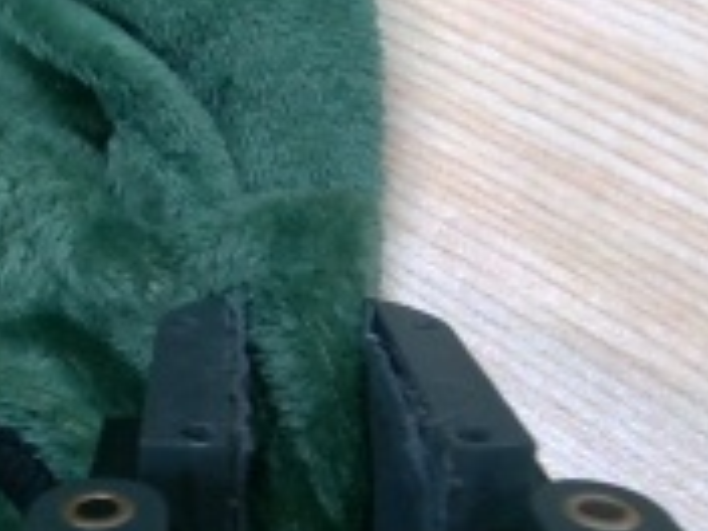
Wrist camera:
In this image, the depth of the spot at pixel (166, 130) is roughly 3.8 inches.
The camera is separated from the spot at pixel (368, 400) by 3.5 inches.
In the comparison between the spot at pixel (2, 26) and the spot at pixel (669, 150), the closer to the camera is the spot at pixel (2, 26).
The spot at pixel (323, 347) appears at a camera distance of 3.5 inches.
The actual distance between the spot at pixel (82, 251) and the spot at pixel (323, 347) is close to 1.1 inches.
